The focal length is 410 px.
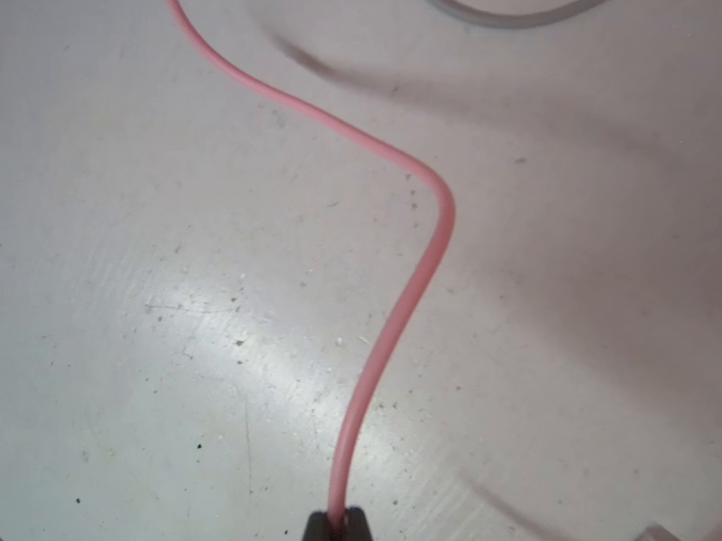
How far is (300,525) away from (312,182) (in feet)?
0.524

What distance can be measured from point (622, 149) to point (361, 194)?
0.099 m

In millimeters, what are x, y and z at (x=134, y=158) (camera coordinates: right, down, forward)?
(-115, -53, 204)

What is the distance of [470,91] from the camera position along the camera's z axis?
0.167 m

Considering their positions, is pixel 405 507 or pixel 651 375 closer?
pixel 651 375

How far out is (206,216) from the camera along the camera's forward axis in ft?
0.647

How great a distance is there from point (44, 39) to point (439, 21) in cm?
19.9

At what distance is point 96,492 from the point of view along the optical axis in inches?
9.01

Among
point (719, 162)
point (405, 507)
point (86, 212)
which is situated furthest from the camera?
point (86, 212)

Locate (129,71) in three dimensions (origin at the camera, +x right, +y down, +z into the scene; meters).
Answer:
(-0.114, -0.091, 0.200)

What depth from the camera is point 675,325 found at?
15.8 centimetres

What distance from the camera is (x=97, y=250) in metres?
0.213

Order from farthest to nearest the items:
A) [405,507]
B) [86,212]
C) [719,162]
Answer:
1. [86,212]
2. [405,507]
3. [719,162]

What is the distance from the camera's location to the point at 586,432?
167 mm

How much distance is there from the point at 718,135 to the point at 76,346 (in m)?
0.307

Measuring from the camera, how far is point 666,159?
0.155 metres

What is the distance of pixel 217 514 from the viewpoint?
0.210m

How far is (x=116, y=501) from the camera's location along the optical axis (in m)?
0.226

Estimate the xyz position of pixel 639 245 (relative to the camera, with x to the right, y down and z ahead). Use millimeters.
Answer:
(103, -8, 158)

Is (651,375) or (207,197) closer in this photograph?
(651,375)

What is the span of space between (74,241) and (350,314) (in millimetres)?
158

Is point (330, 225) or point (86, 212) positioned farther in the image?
point (86, 212)

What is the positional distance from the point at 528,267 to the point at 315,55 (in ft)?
0.400
